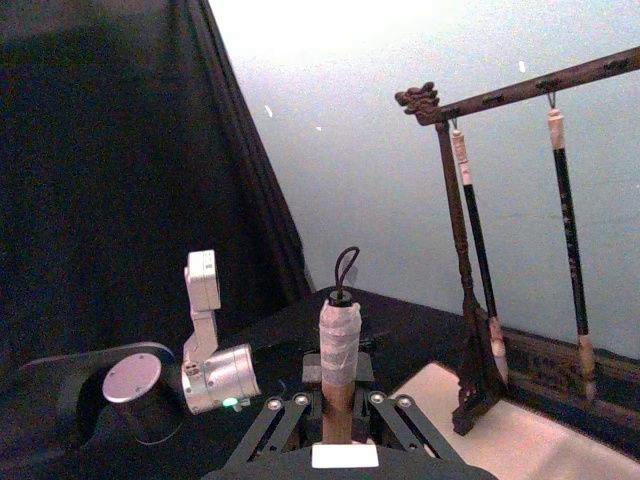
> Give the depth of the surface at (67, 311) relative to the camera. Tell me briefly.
The surface at (67, 311) sits 32.9 inches from the camera.
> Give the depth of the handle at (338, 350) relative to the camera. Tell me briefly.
The handle at (338, 350) sits 5.3 inches from the camera.
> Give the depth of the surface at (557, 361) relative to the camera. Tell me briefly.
The surface at (557, 361) sits 14.3 inches from the camera.
